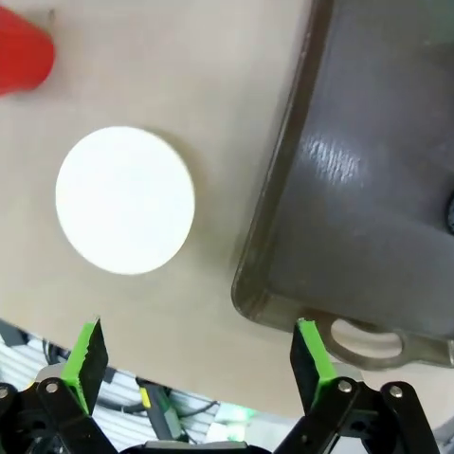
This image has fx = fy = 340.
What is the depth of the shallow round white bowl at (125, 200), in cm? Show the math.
Real size ≈ 11.4 cm
Opposite edges: (125, 126), (125, 274)
Apparent size = 274 - 126 = 148 px
Depth = focal length × real size / apparent size = 340 × 11.4 / 148 = 26.2 cm
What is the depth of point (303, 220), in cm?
27.7
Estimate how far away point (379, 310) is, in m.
0.289
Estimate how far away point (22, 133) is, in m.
0.303
